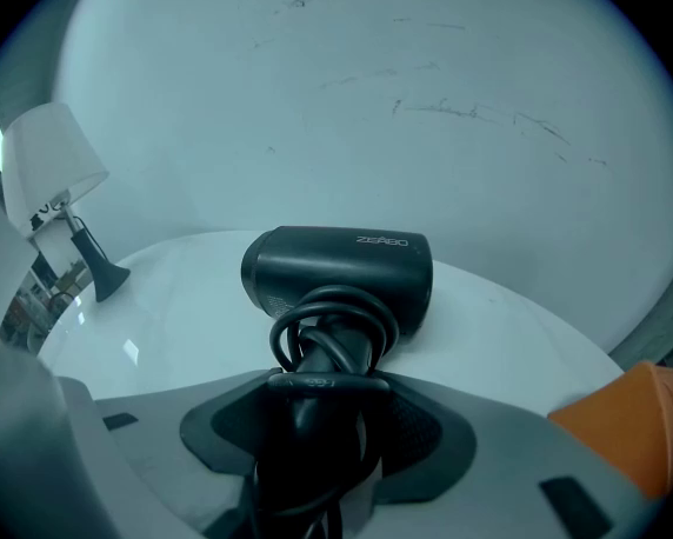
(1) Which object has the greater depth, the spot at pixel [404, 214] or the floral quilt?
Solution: not in frame
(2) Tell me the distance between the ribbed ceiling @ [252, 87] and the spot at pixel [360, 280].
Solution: not in the image
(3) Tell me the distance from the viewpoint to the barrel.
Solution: roughly 108 millimetres
